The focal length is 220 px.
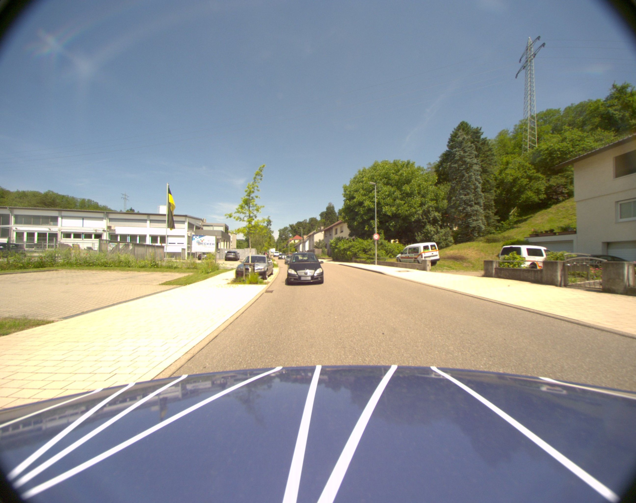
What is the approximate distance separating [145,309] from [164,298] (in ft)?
5.44

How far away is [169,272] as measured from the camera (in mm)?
15079

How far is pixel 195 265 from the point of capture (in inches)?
646

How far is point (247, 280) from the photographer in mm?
10938

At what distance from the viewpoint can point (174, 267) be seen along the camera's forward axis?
15.8 meters

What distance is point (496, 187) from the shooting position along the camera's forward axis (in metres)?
29.0

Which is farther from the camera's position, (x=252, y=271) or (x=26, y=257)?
(x=26, y=257)

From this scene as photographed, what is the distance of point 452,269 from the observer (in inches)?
637

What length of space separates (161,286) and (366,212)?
23.7 m

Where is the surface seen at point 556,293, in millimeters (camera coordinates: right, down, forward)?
(7895, 1300, 7432)

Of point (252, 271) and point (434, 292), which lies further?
point (252, 271)

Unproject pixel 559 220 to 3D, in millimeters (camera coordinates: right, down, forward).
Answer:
(24551, -3378, 22822)

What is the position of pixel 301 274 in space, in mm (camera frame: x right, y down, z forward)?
(-816, 967, 10519)

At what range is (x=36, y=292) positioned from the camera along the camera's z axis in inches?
316

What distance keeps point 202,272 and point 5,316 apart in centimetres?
917

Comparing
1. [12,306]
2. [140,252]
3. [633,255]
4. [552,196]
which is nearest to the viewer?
[12,306]

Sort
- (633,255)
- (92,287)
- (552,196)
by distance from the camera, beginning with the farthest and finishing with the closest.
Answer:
(552,196) > (633,255) > (92,287)

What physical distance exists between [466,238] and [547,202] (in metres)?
11.5

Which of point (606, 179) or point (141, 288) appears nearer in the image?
point (141, 288)

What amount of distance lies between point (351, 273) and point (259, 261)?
6.73m

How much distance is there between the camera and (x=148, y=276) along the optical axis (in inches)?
545

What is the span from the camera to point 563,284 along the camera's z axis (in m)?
7.80

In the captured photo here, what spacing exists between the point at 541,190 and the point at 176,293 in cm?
3605
